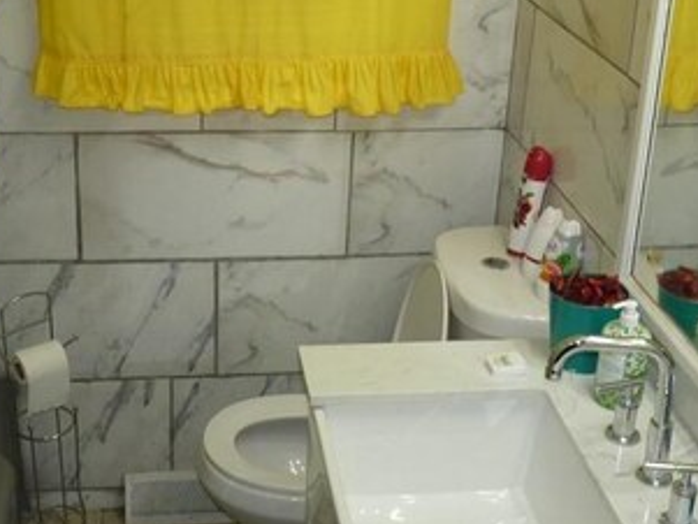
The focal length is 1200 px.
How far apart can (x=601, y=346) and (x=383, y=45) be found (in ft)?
3.51

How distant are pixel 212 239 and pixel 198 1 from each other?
0.63 metres

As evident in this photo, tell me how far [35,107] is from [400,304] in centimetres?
103

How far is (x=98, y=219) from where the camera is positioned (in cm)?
282

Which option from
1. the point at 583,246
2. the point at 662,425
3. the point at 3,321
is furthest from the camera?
the point at 3,321

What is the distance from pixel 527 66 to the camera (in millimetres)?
2720

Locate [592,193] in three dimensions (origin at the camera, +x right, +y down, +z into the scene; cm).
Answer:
(47, -13, 235)

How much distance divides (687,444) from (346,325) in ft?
3.95

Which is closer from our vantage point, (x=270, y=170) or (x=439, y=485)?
(x=439, y=485)

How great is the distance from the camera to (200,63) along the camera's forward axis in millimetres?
2569

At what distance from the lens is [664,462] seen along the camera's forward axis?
1845 mm

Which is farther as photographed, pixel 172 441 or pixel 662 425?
pixel 172 441

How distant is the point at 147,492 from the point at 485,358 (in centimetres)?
132

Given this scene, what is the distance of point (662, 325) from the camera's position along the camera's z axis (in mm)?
2052

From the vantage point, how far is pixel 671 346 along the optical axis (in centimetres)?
201

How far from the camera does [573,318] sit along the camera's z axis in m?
2.05

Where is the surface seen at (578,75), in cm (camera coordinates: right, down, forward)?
(46, -37, 240)

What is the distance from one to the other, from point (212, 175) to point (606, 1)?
103cm

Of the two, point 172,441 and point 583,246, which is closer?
point 583,246

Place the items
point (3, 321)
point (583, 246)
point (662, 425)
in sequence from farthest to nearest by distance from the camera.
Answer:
point (3, 321), point (583, 246), point (662, 425)

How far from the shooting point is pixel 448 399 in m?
2.05

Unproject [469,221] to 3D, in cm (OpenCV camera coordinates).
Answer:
(30, -10, 299)

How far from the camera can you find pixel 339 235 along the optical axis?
2943 millimetres
